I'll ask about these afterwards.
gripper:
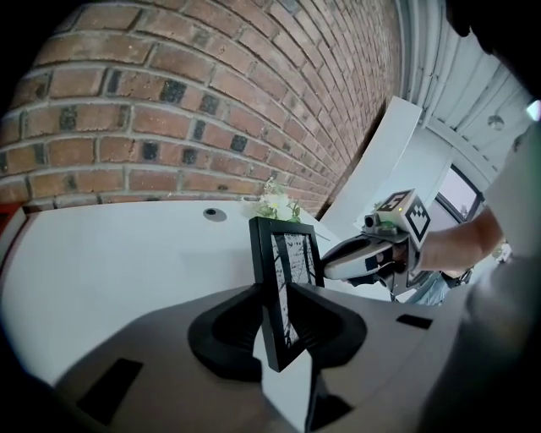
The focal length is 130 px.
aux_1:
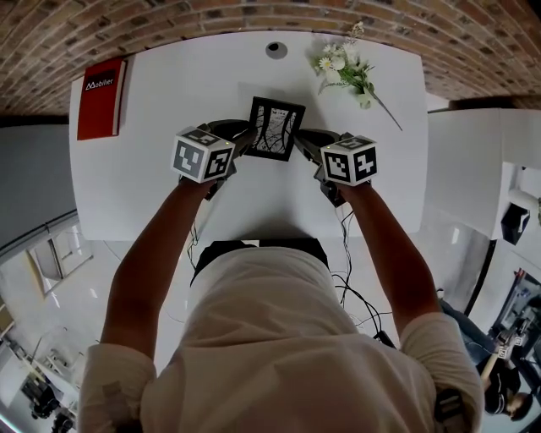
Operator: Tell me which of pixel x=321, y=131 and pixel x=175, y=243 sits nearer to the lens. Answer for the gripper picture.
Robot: Pixel x=175, y=243, it seems.
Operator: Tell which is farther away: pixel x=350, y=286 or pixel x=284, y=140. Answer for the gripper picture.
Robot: I think pixel x=284, y=140.
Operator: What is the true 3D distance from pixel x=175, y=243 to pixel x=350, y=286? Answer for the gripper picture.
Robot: They're about 427 mm apart.
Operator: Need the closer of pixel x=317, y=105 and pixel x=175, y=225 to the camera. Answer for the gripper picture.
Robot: That would be pixel x=175, y=225.
